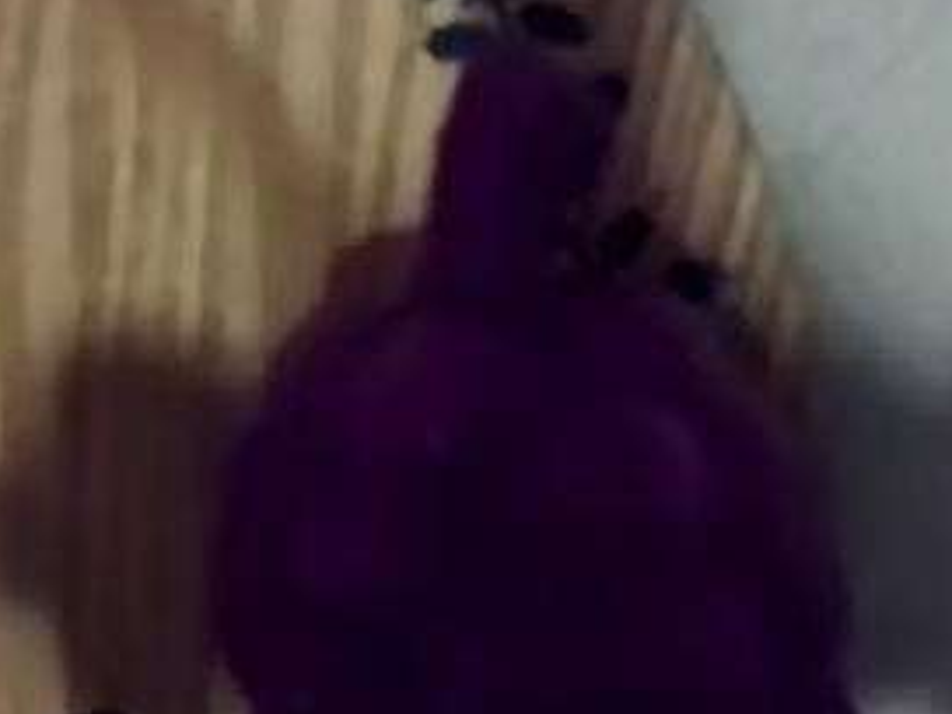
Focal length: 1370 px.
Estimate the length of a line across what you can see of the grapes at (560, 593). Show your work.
Real size ≈ 5.5 cm
Opposite edges: (236, 675), (826, 527)
Size in the image = √((826 - 236)² + (675 - 527)²) = 608 px
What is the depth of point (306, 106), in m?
0.150
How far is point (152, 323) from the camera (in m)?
0.159
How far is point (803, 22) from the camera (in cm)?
15.4
